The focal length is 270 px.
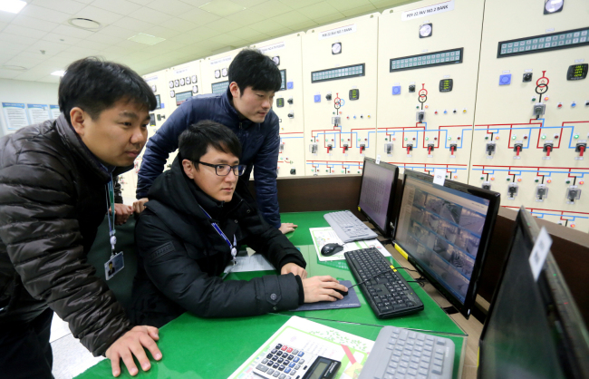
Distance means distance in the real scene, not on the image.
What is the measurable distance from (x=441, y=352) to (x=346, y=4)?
16.1 feet

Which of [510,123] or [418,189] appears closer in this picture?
[418,189]

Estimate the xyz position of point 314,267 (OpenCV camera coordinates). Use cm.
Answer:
(8, 32, 112)

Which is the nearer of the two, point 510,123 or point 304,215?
point 304,215

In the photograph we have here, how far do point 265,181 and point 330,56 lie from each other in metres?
1.92

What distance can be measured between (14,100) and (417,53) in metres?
10.1

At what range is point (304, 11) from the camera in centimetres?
435

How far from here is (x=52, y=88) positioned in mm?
8016

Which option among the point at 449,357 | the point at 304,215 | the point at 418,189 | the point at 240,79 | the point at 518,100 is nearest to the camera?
the point at 449,357

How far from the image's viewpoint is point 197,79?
3914 mm

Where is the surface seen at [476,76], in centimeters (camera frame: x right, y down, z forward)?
(152, -95, 227)

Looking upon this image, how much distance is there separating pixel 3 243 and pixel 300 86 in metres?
2.86

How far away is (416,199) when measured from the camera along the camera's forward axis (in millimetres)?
1015

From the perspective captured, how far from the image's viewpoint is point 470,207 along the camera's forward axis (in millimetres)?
705

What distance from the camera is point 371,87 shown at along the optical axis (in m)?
2.73

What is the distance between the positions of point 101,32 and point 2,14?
3.85 feet

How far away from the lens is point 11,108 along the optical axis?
7.28m

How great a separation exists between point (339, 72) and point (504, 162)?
5.70ft

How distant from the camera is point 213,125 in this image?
109cm

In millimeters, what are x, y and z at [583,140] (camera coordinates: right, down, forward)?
(2127, -364, 1998)

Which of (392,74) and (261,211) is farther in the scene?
(392,74)

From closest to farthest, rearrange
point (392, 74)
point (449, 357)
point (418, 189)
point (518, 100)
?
point (449, 357)
point (418, 189)
point (518, 100)
point (392, 74)

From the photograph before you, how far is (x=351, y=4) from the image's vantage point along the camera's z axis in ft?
14.0
